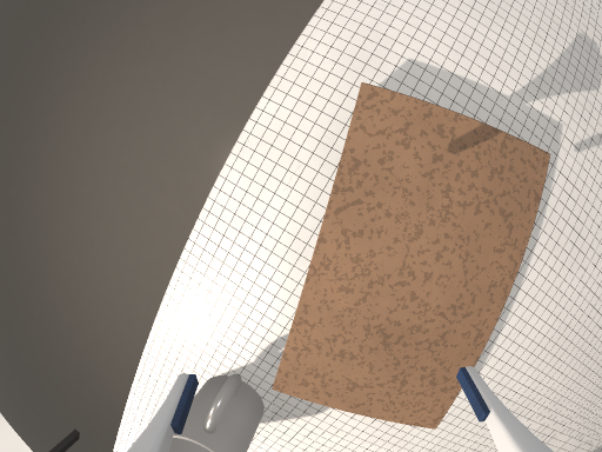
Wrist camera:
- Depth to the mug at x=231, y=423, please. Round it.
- From the lens, the mug at x=231, y=423 is about 21 centimetres away.
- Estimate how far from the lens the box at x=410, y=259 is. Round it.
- Measured from the camera, the box at x=410, y=259 is 18 centimetres away.
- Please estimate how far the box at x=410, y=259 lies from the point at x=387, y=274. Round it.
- The 3D distance between the box at x=410, y=259 and the point at x=387, y=274 comes to 2 centimetres.
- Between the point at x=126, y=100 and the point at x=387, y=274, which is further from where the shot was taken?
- Between the point at x=387, y=274 and the point at x=126, y=100, the object deeper in the scene is the point at x=126, y=100.
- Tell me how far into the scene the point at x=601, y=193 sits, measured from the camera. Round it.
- Measured from the camera, the point at x=601, y=193 is 19 centimetres away.
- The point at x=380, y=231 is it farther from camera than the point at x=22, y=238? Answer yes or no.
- No
